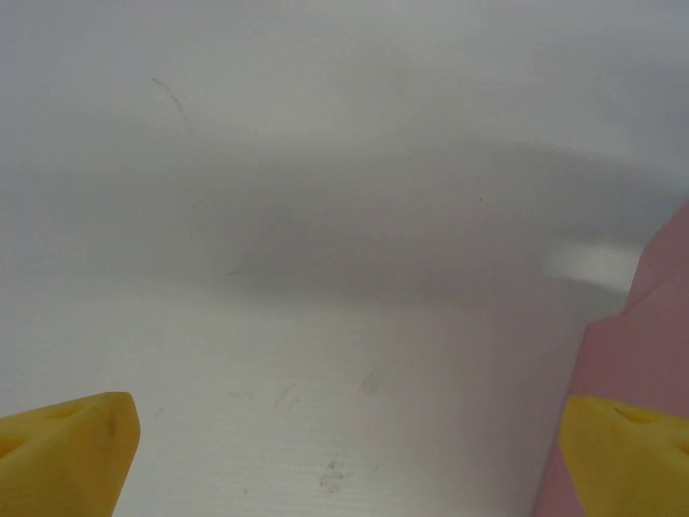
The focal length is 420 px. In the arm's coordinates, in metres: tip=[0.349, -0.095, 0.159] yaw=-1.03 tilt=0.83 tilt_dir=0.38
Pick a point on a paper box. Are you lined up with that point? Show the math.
Paper box: pixel (646, 333)
Going straight down, the gripper lands at: (304, 415)
Gap right in the image ≈ 0.181 m
Gap up in the image ≈ 0.041 m
Image right, in the arm's axes = (cos(yaw), sin(yaw)) = (cos(-1.03), sin(-1.03)) = (0.515, -0.857)
Image up, in the arm's axes = (-sin(yaw), cos(yaw)) = (0.857, 0.515)
Move = gap right · image right + gap up · image up = 0.181 · (0.515, -0.857) + 0.041 · (0.857, 0.515) = (0.128, -0.134) m
Target = tip + move = (0.349, -0.095) + (0.128, -0.134) = (0.477, -0.229) m
Length of the move = √(0.128² + (-0.134)²) = 0.185 m
Lined up (within 0.02 m)? 0.185 ≥ 0.02, so no
